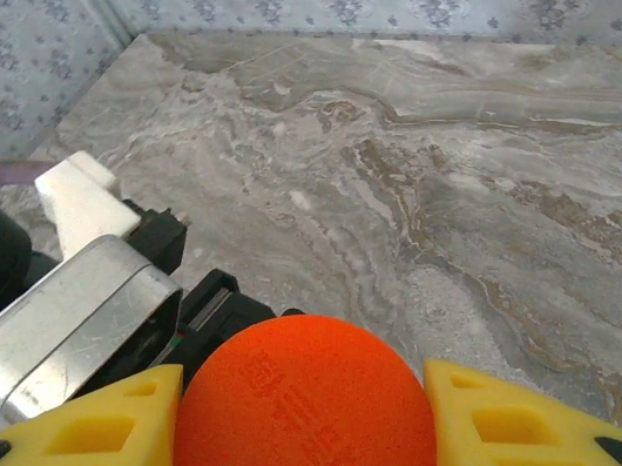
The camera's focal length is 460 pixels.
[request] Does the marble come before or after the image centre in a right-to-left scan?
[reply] before
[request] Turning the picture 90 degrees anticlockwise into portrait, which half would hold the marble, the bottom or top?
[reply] top
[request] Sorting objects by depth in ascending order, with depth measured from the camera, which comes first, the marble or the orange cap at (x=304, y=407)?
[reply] the orange cap
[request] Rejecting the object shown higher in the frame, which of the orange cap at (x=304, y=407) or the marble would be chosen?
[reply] the orange cap
